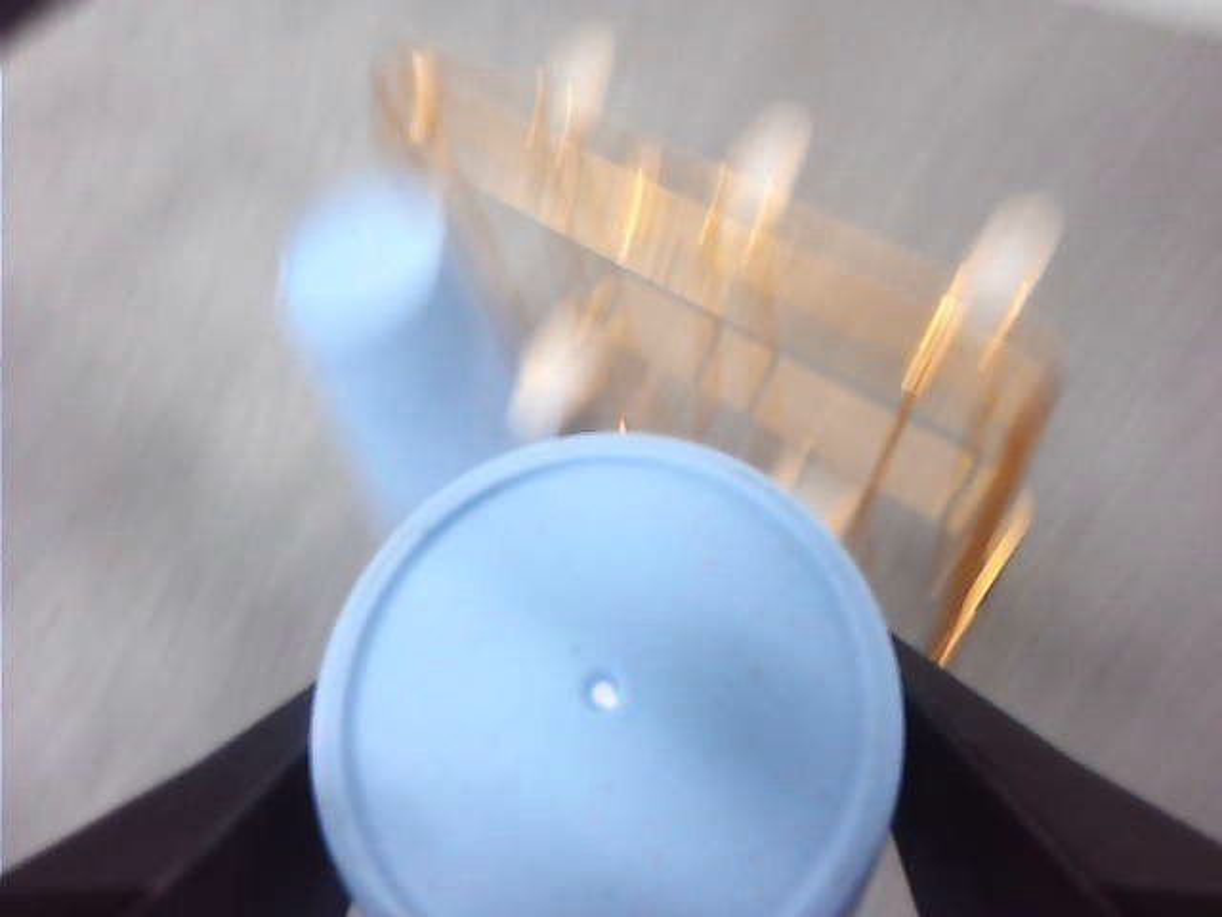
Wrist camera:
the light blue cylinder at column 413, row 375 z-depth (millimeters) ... 284
